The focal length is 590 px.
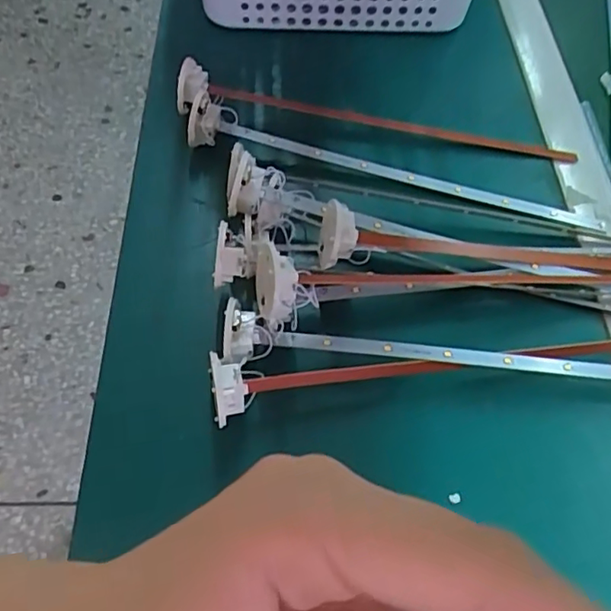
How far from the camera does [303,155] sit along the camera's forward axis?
1.358 feet

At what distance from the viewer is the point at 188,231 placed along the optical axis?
1.314ft

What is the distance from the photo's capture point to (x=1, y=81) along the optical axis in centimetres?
146.9

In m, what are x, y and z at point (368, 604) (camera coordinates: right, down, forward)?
(0.013, 0.063, 0.124)

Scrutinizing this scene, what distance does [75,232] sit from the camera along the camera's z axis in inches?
49.84

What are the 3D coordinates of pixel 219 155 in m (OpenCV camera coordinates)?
(-0.061, -0.105, 0.415)

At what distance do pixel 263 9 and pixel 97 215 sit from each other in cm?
91.3

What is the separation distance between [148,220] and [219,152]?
0.068 metres

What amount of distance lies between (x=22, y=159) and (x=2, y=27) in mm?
426

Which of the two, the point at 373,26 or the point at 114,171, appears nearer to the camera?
the point at 373,26

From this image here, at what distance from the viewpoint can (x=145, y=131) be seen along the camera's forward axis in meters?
0.431

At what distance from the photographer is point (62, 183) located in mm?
1342

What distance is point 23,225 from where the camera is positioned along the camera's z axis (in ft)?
4.141

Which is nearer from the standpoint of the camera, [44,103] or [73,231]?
[73,231]

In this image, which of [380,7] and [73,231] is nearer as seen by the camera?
[380,7]

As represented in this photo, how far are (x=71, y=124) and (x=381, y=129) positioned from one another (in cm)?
122.5

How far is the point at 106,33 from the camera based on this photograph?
159.5cm

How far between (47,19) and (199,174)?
1487mm

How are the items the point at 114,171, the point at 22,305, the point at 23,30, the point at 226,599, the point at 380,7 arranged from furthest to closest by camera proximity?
the point at 23,30 > the point at 114,171 > the point at 22,305 > the point at 380,7 > the point at 226,599

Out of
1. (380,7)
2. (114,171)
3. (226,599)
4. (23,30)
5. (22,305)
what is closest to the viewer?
(226,599)

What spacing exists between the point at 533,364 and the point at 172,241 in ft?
0.792

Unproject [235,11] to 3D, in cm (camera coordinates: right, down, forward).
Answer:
(-5.6, -23.6, 47.6)

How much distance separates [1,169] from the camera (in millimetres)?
1308
